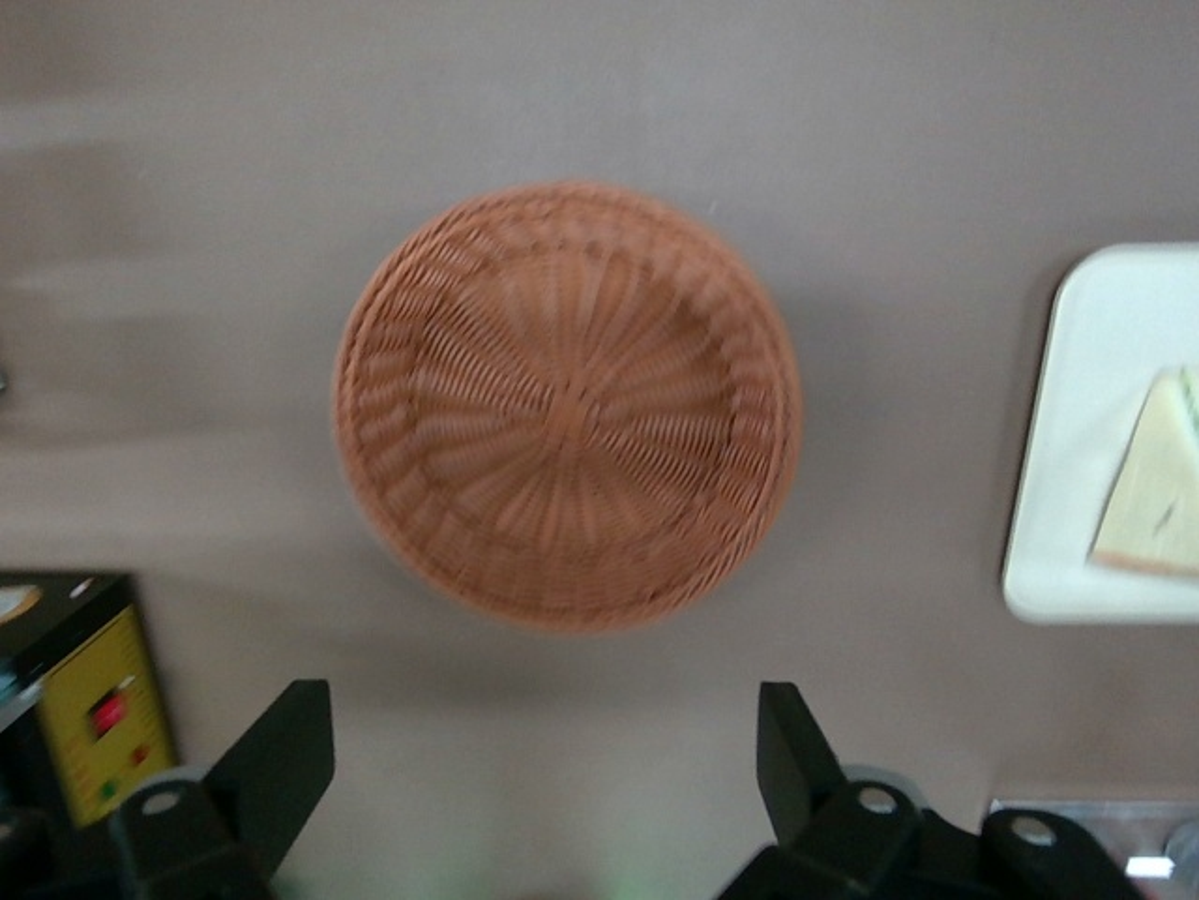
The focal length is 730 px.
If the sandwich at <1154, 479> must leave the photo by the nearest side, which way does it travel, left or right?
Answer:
Right
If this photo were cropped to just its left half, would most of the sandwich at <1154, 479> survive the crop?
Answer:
No
